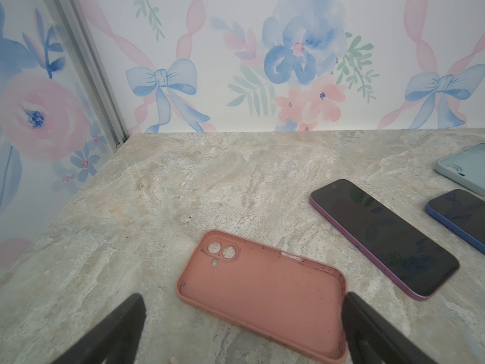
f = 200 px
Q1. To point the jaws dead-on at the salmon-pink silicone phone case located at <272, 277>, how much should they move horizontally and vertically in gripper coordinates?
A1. Right 1.2 in, down 3.1 in.

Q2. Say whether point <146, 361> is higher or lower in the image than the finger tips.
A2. Lower.

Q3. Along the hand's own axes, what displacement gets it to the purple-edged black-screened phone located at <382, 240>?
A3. Right 6.1 in, down 2.4 in, forward 4.3 in.

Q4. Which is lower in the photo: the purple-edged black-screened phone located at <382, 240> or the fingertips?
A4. The fingertips.

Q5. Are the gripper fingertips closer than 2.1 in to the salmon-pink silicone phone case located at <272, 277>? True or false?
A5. False.

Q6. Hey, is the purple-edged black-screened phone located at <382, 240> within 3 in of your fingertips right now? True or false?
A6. False.

